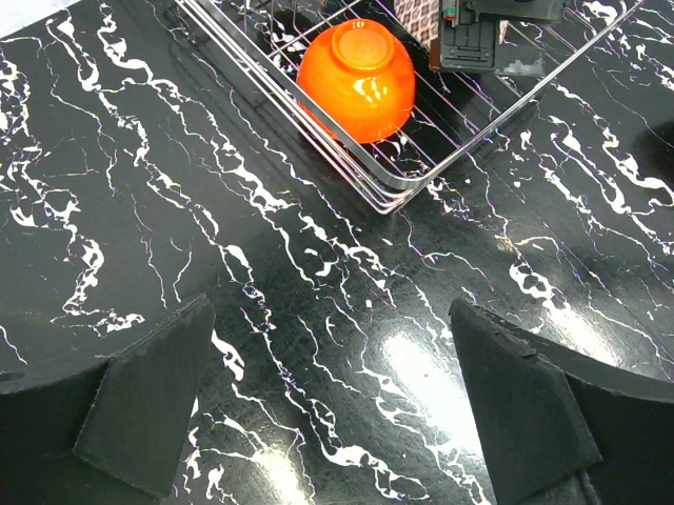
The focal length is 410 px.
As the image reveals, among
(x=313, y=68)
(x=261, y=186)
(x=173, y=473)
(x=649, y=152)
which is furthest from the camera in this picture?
(x=649, y=152)

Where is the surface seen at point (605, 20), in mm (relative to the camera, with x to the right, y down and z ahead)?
(305, -270, 465)

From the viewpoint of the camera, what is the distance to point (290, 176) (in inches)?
15.25

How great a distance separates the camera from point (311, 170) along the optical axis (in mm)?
390

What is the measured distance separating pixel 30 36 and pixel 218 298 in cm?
34.7

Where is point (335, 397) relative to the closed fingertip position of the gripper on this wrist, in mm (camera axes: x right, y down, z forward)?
(-1, 95, 182)

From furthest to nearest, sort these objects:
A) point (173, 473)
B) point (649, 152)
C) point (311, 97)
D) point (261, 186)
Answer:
point (649, 152), point (261, 186), point (311, 97), point (173, 473)

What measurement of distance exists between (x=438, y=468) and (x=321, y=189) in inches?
10.08

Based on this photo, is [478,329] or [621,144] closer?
[478,329]

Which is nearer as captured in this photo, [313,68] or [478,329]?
[478,329]

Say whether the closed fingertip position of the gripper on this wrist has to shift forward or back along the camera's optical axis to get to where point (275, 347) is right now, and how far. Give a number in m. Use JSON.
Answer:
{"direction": "forward", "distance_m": 0.191}

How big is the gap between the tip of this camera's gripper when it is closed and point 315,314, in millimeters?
204

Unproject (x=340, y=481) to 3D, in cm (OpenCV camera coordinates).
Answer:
(0.2, 17.3, 31.4)

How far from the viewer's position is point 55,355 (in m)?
0.329

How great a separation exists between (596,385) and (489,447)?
5.2cm

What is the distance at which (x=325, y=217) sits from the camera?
0.377 m

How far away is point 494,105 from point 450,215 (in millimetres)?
137

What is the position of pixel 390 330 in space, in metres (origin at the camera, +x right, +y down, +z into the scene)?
(0.044, 0.063, 0.350)

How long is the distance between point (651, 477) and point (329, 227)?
0.323 metres

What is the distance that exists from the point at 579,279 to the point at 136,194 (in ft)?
1.355

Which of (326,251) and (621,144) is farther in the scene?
(621,144)

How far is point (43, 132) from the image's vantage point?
388 millimetres

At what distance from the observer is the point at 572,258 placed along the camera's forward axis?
378 millimetres

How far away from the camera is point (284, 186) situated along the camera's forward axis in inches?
15.11

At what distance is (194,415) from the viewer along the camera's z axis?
1.057ft

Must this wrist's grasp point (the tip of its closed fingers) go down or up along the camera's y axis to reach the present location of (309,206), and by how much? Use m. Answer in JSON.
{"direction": "up", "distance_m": 0.065}

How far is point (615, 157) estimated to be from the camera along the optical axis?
41.2 centimetres
